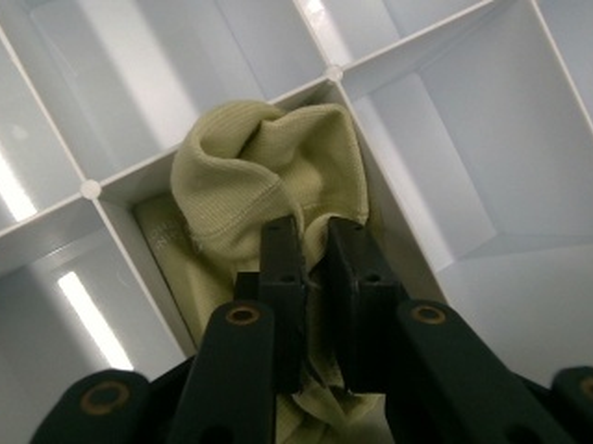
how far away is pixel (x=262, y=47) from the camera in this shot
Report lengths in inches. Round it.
Roughly 5 inches
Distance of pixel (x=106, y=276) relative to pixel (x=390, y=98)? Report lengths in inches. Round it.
Roughly 5 inches
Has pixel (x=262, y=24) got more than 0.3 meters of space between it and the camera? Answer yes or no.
No
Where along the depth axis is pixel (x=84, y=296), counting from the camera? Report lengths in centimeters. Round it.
Roughly 12 centimeters
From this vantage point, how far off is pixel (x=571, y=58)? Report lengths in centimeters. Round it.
Roughly 16 centimeters
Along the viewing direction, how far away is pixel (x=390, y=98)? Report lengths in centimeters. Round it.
Roughly 15 centimeters
